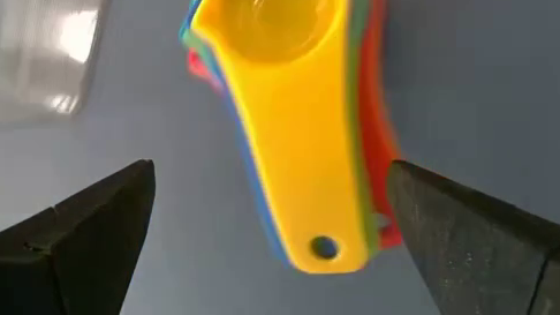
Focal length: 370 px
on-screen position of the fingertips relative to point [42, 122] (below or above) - Below
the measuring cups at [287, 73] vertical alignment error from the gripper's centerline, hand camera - Up 0.9 inches
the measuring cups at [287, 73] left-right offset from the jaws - Right 0.3 inches
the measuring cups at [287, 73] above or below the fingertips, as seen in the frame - Above
